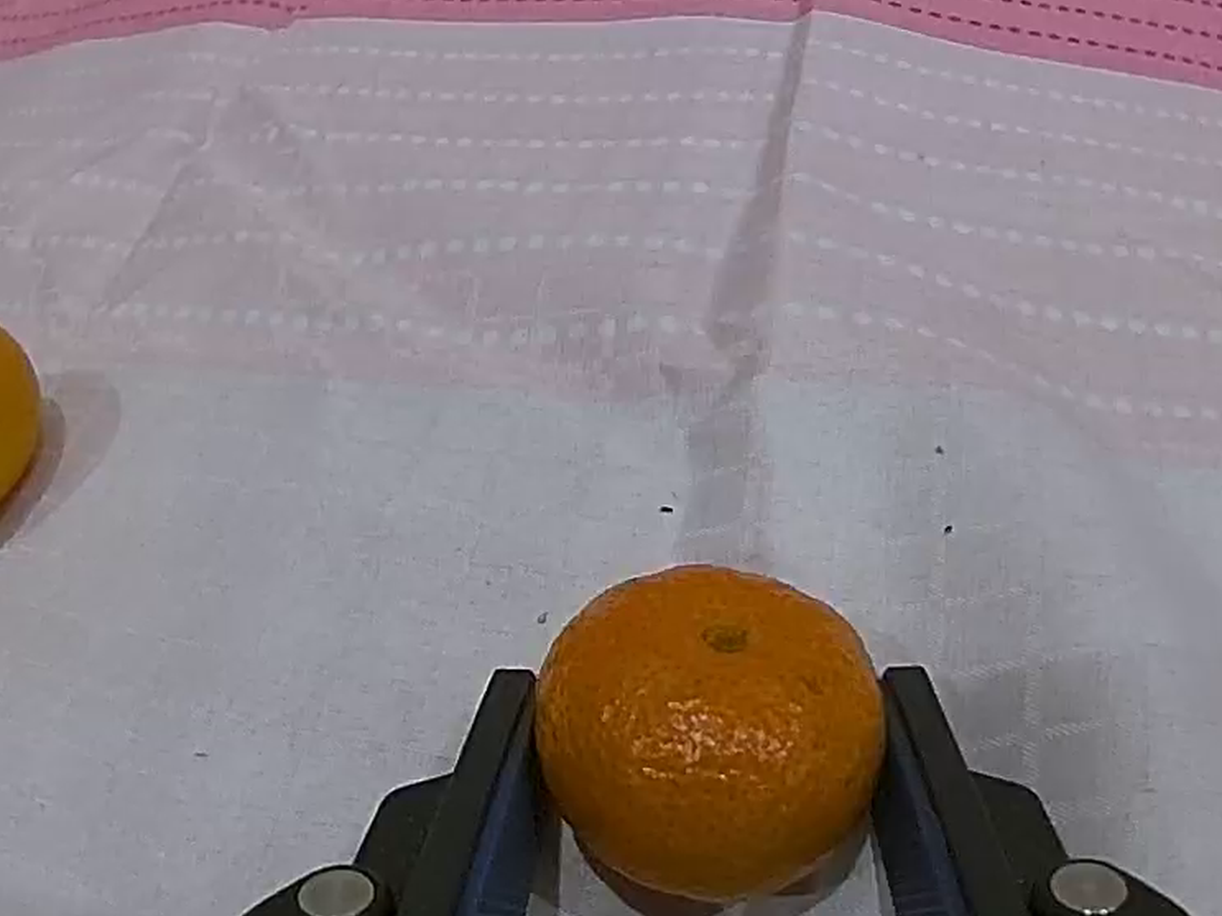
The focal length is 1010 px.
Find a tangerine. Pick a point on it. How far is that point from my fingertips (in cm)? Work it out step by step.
Where the fingertips would meet: at (710, 721), depth ≈ 12.9 cm
Tangerine: at (708, 727), depth ≈ 9.5 cm
Forward = object depth − fingertip depth = 9.5 − 12.9 = -3.4 cm
Right of the fingertips ≈ -0.1 cm
Down from the fingertips ≈ -0.9 cm
Straight-line distance = √(forward² + right² + down²) = √((-3.4)² + (-0.1)² + (-0.9)²) = 3.5 cm
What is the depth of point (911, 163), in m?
0.199
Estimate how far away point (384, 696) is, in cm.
12.9
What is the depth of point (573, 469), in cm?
15.2
